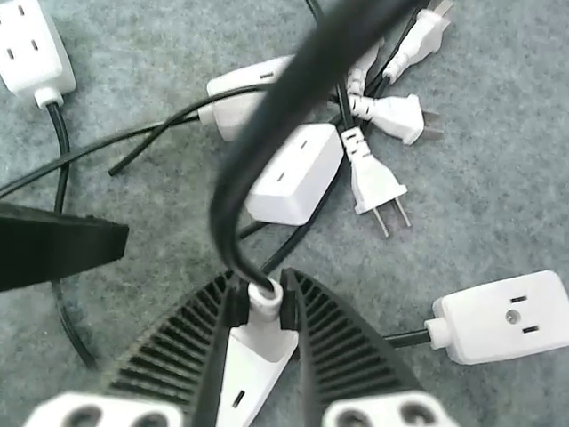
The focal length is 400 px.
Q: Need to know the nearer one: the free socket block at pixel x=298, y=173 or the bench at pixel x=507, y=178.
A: Going with the free socket block.
